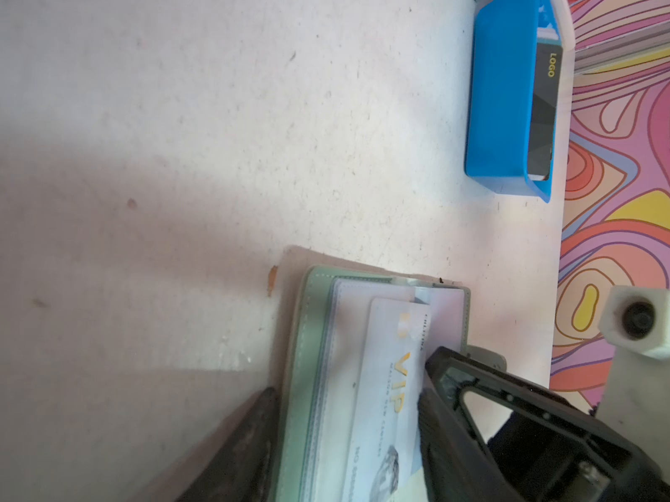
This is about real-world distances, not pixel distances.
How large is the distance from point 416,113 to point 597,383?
70.4cm

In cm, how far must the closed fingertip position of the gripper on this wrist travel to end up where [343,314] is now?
3.0

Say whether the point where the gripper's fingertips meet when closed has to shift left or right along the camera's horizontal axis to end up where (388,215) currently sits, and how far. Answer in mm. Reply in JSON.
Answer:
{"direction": "right", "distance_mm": 23}

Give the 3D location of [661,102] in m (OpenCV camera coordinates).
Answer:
(0.648, -0.276, 0.520)

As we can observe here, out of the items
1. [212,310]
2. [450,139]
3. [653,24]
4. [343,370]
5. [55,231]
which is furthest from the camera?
[653,24]

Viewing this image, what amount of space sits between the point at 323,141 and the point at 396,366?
0.10 meters

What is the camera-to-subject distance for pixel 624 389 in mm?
142

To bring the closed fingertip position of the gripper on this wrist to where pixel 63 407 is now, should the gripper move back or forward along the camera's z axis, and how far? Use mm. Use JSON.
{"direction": "back", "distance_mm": 31}

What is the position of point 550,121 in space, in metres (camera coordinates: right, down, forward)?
(0.150, -0.085, 0.187)

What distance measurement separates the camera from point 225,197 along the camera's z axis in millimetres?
83

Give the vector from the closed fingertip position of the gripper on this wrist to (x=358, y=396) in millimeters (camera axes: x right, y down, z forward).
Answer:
(6, 6, 21)

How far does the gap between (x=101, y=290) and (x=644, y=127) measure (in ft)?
2.82

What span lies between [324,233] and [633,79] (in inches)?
32.93

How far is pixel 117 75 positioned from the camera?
6.5 centimetres

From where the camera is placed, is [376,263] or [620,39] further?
[620,39]

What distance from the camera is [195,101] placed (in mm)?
75

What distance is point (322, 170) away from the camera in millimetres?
106

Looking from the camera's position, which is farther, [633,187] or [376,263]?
[633,187]

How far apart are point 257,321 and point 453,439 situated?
2.51 inches

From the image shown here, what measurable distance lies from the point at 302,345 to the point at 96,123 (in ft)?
0.26

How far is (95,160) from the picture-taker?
6.3 cm

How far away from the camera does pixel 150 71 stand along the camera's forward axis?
68 mm

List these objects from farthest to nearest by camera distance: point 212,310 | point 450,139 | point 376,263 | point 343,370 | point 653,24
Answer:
point 653,24 → point 450,139 → point 376,263 → point 343,370 → point 212,310

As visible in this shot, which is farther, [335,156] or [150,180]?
[335,156]

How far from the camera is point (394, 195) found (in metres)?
0.14

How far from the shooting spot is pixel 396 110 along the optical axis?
0.444 feet

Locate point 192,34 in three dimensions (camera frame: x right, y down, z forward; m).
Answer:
(-0.037, -0.053, 0.074)
